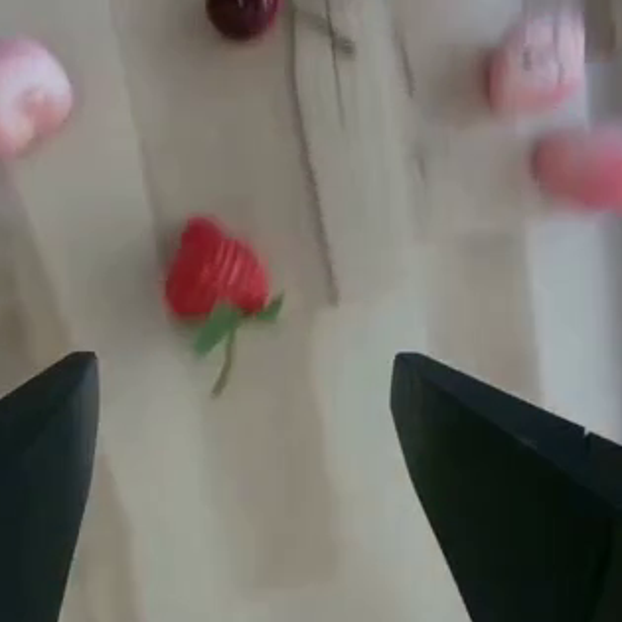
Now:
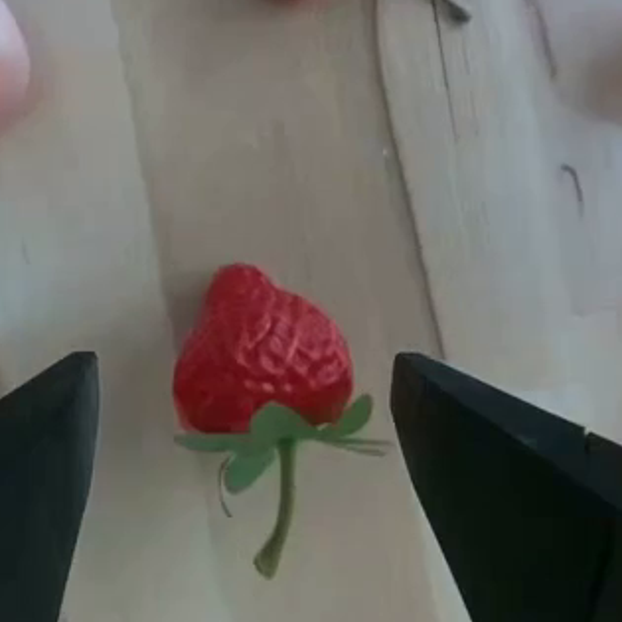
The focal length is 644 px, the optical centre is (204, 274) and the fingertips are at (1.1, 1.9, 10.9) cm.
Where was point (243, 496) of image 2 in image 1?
[205, 358]
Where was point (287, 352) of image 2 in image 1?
[231, 275]
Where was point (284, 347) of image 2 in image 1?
[230, 273]
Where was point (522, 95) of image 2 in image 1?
[388, 105]
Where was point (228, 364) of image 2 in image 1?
[195, 282]
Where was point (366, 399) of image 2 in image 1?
[280, 297]
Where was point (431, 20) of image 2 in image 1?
[330, 54]
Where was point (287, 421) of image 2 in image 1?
[231, 312]
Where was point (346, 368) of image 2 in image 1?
[266, 278]
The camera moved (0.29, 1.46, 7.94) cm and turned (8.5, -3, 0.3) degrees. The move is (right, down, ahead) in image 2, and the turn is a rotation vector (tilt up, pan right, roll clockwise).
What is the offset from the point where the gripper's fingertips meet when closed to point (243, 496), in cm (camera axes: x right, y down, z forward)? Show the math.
Same point in image 1: (205, 358)
Lens distortion: small
With the camera's turn undone = (205, 358) rotated by (-8.5, 3, -0.3) degrees = (240, 458)
Disparity in y = 458 − 496 = -38 px
Pixels from centre = 458 − 274 = 184 px
Depth = (focal length × move down − pixels from centre × move ahead) ÷ disparity = (644 × 1.46 − 184 × 7.94) ÷ (-38) = (940.24 − 1460.96) ÷ (-38) = -520.72 ÷ (-38) = 13.7 cm
Right of the camera = (x − centre x) × depth ÷ focal length = (243 − 204) × 13.7 ÷ 644 = 0.8 cm
Down from the camera = (y − centre y) × depth ÷ focal length = (496 − 274) × 13.7 ÷ 644 = 4.7 cm
Offset = (right, down, depth) − fingertips = (0.8, 4.7, 13.7) − (1.1, 1.9, 10.9) = (-0.3, 2.8, 2.8) cm
Between the fingers? no
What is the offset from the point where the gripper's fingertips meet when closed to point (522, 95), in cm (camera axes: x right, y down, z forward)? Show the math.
Same point in image 1: (388, 105)
Lens distortion: small
With the camera's turn undone = (388, 105) rotated by (-8.5, 3, -0.3) degrees = (419, 201)
Disparity in y = 201 − 95 = 106 px
Pixels from centre = 201 − 274 = -73 px
Depth = (focal length × move down − pixels from centre × move ahead) ÷ disparity = (644 × 1.46 − (-73) × 7.94) ÷ 106 = (940.24 − (-579.62)) ÷ 106 = 1519.86 ÷ 106 = 14.3 cm
Right of the camera = (x − centre x) × depth ÷ focal length = (522 − 204) × 14.3 ÷ 644 = 7.1 cm
Down from the camera = (y − centre y) × depth ÷ focal length = (95 − 274) × 14.3 ÷ 644 = -4.0 cm
Offset = (right, down, depth) − fingertips = (7.1, -4.0, 14.3) − (1.1, 1.9, 10.9) = (6.0, -5.9, 3.4) cm
Between the fingers? no
